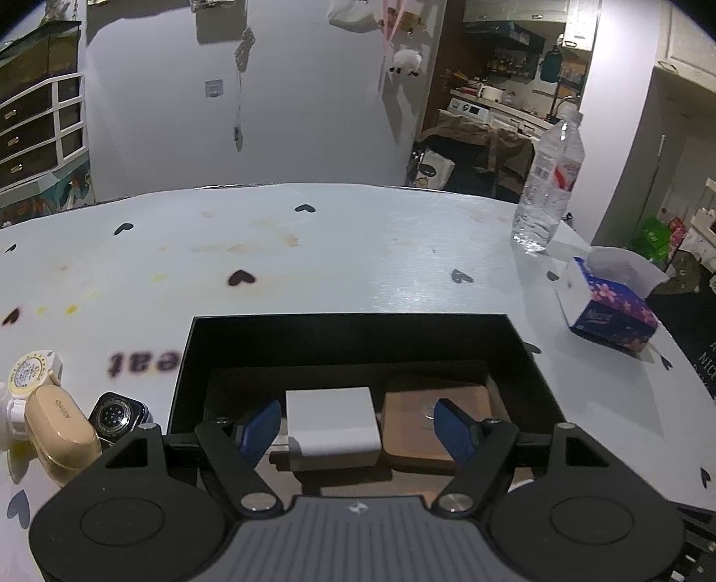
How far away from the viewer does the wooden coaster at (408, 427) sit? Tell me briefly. About 19.7 cm.
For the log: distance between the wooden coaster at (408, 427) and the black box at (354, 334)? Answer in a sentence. I get 6.6 cm.
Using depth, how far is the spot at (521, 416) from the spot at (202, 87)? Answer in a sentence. They're about 110.2 cm apart.
